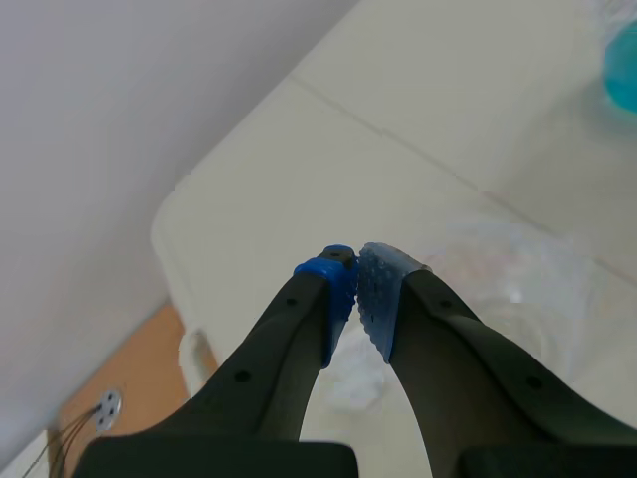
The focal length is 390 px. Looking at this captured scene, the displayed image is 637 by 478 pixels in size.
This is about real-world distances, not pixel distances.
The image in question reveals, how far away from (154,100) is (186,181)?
0.514ft

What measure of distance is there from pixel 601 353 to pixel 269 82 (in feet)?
1.966

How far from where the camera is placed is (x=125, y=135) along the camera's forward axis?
58.0cm

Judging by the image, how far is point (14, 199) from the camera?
0.548 metres

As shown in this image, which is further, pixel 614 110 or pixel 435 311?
pixel 614 110

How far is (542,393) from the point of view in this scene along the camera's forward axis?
6.3cm

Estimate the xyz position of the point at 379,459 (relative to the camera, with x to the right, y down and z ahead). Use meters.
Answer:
(0.037, 0.135, 0.246)

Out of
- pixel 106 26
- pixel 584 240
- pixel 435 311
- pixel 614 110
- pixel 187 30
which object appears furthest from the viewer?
pixel 187 30

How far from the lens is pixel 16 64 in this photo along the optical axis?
474mm

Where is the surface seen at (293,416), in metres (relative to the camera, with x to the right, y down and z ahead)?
(-0.006, 0.036, 0.082)

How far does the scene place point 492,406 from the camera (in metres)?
0.067

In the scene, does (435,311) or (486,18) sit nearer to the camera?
(435,311)

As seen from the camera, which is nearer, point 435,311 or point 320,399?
point 435,311

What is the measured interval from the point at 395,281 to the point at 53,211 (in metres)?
0.643

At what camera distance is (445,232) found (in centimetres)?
29.9

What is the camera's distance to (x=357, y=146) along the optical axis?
391 mm

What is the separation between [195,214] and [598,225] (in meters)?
0.400

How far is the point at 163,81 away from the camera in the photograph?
567 mm

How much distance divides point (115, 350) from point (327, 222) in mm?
634

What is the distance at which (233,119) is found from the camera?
2.144 feet

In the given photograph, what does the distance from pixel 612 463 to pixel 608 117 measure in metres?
0.311

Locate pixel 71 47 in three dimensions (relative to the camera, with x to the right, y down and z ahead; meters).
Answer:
(-0.318, -0.254, 0.491)

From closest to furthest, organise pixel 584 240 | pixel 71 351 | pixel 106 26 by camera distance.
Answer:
pixel 584 240
pixel 106 26
pixel 71 351
